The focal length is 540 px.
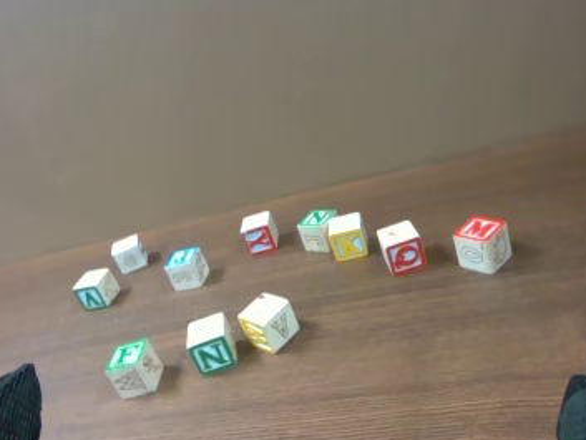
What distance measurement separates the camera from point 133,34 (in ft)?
1.935

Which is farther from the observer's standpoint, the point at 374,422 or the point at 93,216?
the point at 93,216

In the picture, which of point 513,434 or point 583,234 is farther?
point 583,234

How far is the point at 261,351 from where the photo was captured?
418 mm

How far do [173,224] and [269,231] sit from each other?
207 mm

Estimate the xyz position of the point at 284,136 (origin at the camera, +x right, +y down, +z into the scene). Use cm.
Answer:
(-0.9, -9.7, 62.5)

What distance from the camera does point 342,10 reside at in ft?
1.793

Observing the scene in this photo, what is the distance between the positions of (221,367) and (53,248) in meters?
0.446

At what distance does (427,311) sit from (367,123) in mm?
272

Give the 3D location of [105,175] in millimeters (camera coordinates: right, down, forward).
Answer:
(-237, -57, 684)

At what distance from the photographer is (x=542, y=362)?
0.321 meters

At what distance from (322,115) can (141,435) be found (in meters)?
0.376

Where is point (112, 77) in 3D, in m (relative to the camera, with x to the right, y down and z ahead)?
(-0.209, -0.165, 0.618)

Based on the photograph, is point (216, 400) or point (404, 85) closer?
point (216, 400)

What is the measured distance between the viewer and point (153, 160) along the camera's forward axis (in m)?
0.665

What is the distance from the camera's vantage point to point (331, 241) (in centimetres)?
48.7

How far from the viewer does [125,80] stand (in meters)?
0.618

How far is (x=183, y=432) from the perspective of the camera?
370 mm

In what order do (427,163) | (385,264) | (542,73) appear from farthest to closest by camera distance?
(427,163) → (542,73) → (385,264)

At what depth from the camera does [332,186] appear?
644 mm

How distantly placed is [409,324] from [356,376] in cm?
5.7

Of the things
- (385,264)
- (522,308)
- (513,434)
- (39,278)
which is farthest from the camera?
(39,278)

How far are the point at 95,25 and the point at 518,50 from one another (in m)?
0.455
